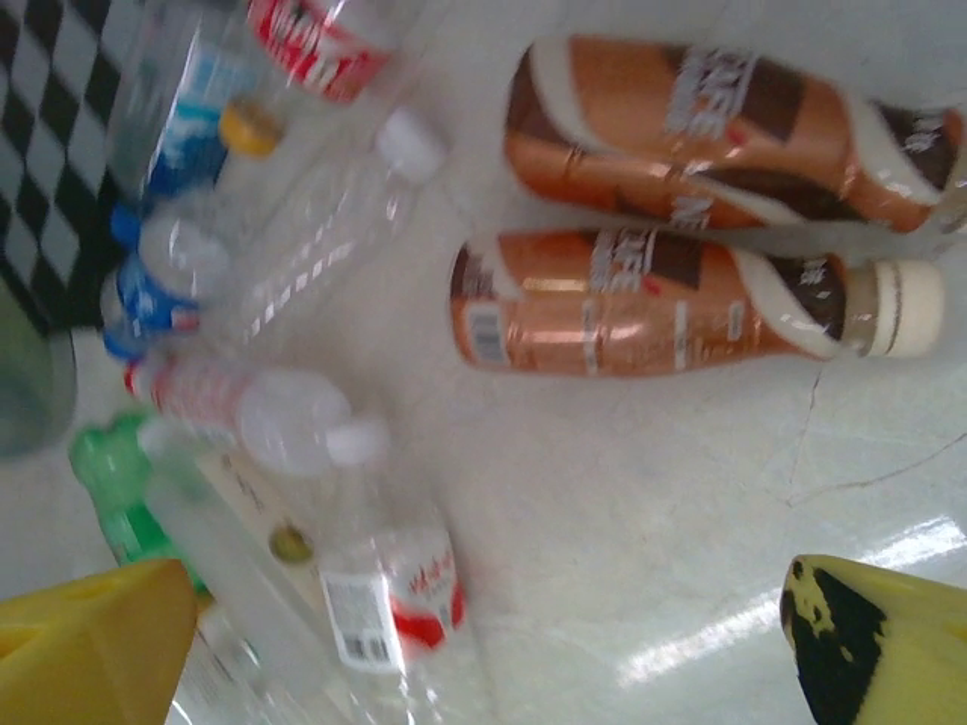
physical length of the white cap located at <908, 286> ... 3.0 centimeters
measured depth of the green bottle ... 40.8 centimeters
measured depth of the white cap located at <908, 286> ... 18.5 centimeters
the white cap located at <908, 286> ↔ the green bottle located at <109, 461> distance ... 45.8 centimeters
